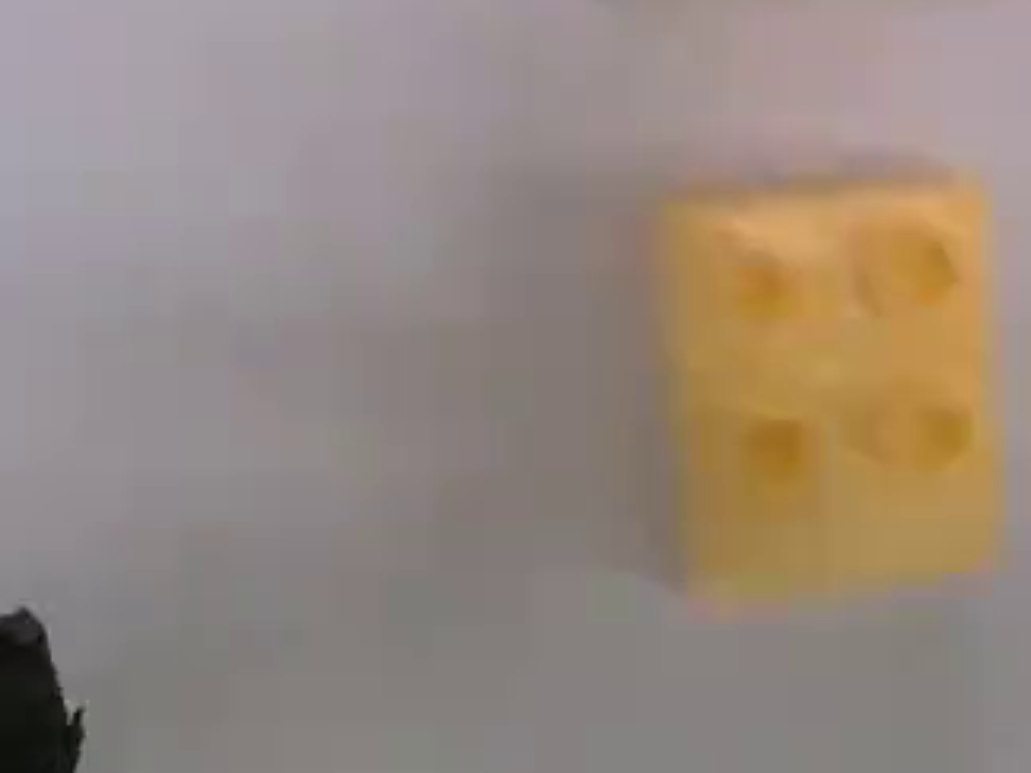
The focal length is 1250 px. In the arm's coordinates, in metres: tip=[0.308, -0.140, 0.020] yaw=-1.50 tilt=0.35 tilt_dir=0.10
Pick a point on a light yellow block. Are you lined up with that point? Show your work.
Light yellow block: at (822, 310)
Where the gripper would land: (674, 510)
Error right in the image: about 0.015 m
Error up in the image: about 0.023 m
Image right, in the arm's axes = (cos(yaw), sin(yaw)) = (cos(-1.50), sin(-1.50)) = (0.071, -0.997)
Image up, in the arm's axes = (-sin(yaw), cos(yaw)) = (0.997, 0.071)
Move = error right * image right + error up * image up = 0.015 * (0.071, -0.997) + 0.023 * (0.997, 0.071) = (0.024, -0.013) m
Target = tip + move = (0.308, -0.140) + (0.024, -0.013) = (0.332, -0.153) m
Distance to move = sqrt(0.024^2 + (-0.013)^2) = 0.027 m
Lined up (within 0.02 m)? 0.027 >= 0.02, so no
